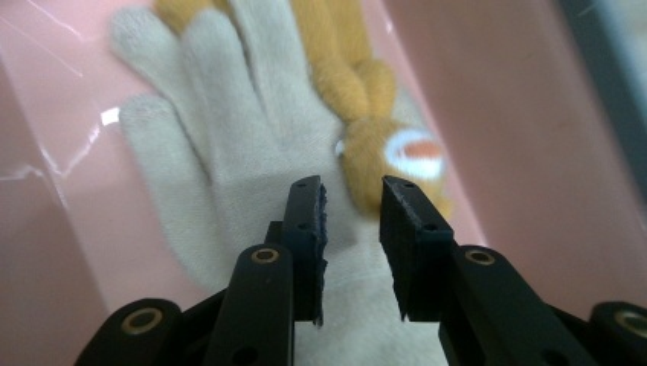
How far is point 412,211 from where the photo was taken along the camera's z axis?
0.077m

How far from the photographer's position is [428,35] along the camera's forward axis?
0.517 feet

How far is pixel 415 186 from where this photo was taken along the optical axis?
89mm

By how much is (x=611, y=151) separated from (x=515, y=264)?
0.078 m

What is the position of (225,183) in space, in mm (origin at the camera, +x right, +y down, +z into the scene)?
(-30, 0, 101)

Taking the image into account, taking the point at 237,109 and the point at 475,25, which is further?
the point at 475,25

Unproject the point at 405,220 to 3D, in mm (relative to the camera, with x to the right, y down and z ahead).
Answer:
(19, 9, 77)

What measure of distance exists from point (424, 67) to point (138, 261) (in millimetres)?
163

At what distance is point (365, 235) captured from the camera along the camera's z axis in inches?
4.06

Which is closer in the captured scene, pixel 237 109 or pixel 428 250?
pixel 428 250

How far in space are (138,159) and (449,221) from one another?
147 millimetres

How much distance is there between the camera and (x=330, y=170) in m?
0.103

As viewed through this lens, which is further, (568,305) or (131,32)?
(568,305)

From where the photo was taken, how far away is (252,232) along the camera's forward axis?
102mm

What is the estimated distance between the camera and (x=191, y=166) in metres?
0.119

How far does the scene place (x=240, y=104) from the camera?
10.5 centimetres

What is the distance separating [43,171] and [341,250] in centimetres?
13.1
